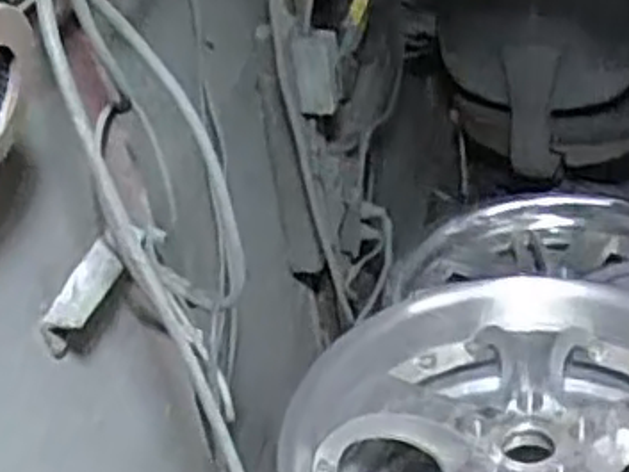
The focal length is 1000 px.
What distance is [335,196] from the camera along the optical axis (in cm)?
139.4

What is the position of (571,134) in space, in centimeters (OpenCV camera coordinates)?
(48.1, -19.0, 186.0)

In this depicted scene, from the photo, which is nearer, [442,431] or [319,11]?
[442,431]

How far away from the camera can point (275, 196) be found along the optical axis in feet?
4.273

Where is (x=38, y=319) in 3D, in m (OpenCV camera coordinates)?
(-0.190, 0.058, 0.706)

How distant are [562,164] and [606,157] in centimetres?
8.6

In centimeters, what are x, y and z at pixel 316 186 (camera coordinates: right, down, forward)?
(0.3, -6.6, 134.7)

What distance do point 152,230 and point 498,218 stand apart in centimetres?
82.9

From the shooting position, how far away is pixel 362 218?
1.564m

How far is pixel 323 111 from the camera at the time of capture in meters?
1.268

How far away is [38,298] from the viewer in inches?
27.89

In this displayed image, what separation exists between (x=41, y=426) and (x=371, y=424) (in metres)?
0.398

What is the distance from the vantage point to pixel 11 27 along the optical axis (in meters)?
0.539

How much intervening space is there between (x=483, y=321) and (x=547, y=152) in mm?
827

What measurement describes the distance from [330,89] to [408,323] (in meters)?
0.326

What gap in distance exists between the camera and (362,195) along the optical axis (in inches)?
60.08

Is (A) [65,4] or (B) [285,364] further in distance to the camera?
(B) [285,364]

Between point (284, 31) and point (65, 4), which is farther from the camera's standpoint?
point (284, 31)

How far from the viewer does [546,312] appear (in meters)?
1.135

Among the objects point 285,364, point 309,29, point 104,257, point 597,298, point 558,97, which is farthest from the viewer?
point 558,97

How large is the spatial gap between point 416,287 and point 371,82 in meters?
0.315

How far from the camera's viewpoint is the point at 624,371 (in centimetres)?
112.6

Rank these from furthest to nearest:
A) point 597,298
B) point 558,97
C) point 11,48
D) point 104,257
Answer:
1. point 558,97
2. point 597,298
3. point 104,257
4. point 11,48
